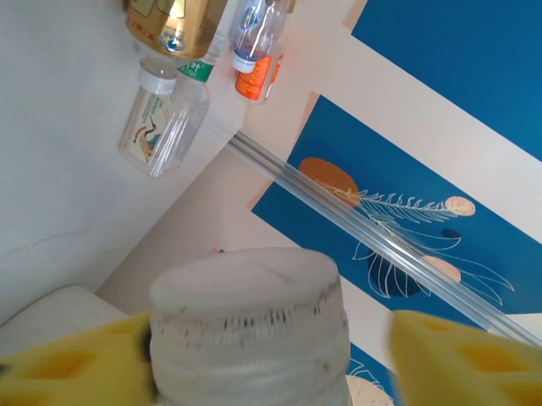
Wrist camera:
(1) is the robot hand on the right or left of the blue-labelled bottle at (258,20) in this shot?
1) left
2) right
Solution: 2) right
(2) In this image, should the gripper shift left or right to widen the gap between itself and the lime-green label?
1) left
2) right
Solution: 2) right
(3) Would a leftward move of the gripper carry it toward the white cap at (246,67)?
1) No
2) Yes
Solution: 2) Yes
